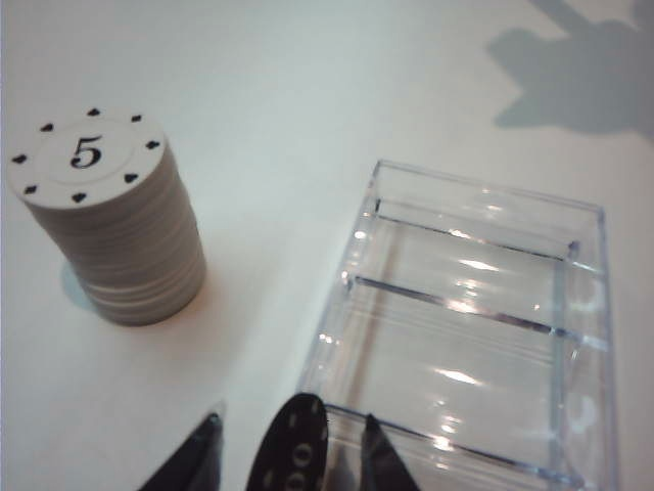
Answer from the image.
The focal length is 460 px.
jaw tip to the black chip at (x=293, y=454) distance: 0.6 cm.
